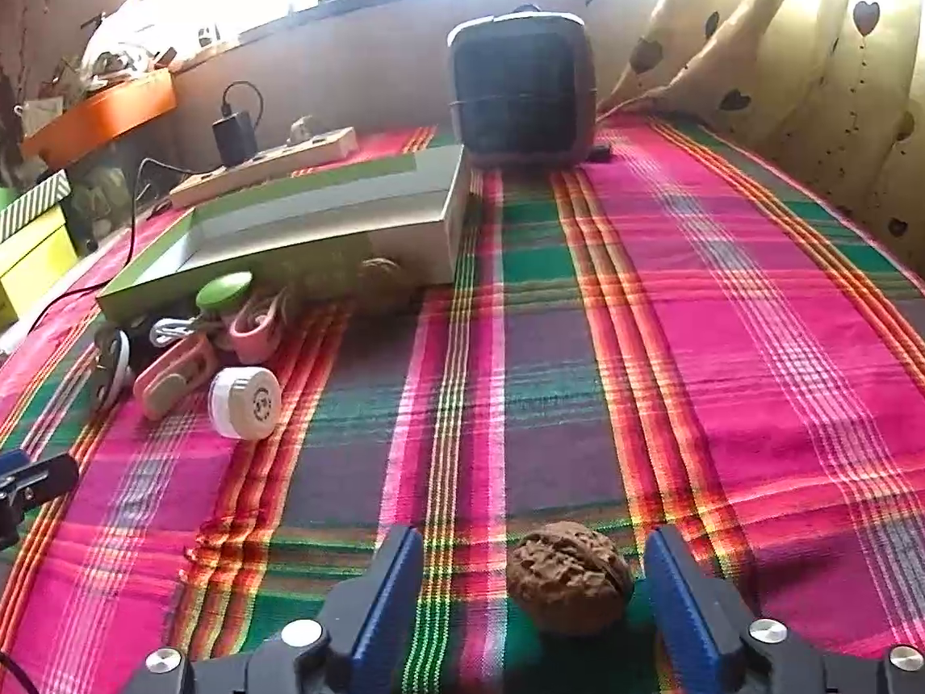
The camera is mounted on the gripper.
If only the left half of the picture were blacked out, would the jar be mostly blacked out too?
yes
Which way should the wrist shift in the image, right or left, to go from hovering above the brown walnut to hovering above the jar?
left
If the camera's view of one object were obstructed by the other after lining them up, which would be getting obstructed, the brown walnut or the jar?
the jar
